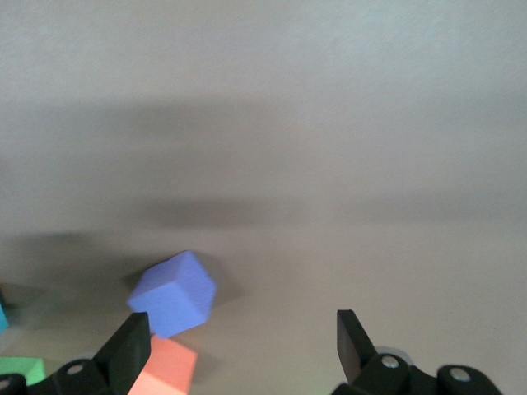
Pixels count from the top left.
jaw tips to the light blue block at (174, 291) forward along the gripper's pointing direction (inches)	5.7
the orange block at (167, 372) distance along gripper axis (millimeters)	193
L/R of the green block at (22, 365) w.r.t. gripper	left
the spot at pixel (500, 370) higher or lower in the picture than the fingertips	lower
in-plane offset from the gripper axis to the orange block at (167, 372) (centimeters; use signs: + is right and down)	[-10.3, 16.9]
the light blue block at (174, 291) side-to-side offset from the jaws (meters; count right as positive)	-0.077
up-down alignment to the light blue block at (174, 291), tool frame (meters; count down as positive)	0.049
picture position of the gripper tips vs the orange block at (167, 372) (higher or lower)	higher
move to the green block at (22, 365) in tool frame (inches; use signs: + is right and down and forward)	[-12.0, 7.4, 9.2]
